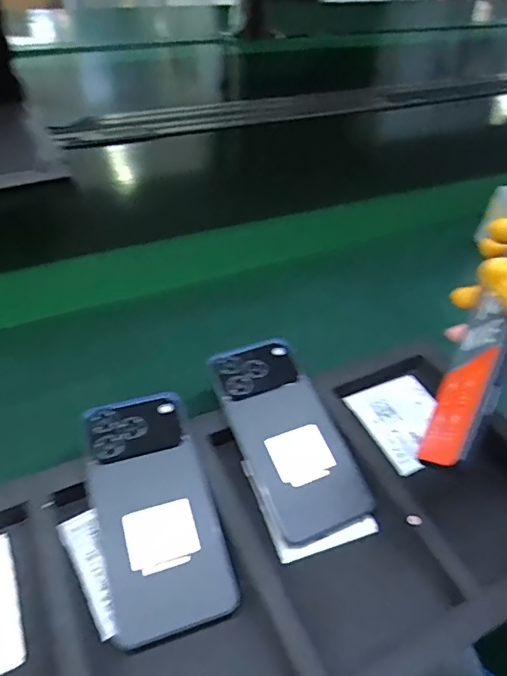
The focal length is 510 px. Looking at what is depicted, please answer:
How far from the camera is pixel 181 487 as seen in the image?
14.22 inches

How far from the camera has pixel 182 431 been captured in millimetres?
389

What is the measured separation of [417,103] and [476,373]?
0.967 meters

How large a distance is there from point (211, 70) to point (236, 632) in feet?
7.838

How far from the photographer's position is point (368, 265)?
1.956 ft

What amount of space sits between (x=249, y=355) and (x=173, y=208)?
5.542 feet

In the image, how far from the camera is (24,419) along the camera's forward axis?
1.458 ft

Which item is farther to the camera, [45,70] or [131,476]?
[45,70]

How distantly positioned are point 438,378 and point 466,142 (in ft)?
3.380

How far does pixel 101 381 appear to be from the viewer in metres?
0.466

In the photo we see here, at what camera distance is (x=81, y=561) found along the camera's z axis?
34.3 centimetres

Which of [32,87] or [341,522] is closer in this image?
[341,522]

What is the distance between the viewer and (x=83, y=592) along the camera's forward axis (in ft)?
1.083

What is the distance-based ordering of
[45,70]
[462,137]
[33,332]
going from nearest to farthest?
[33,332]
[462,137]
[45,70]

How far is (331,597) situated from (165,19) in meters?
2.154

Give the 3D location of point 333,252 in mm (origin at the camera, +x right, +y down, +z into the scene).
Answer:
(94, -100, 599)

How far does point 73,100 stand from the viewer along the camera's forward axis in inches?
95.78

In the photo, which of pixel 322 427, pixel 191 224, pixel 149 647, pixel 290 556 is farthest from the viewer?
pixel 191 224

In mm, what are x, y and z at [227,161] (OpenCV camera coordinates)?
(-89, -611, 1788)

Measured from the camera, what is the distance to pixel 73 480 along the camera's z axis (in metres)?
0.358

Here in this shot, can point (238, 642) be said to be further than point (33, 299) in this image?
No

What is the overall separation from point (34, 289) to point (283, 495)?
36.6 cm

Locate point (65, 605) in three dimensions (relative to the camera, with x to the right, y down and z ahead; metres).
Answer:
(-0.112, 0.160, 0.306)
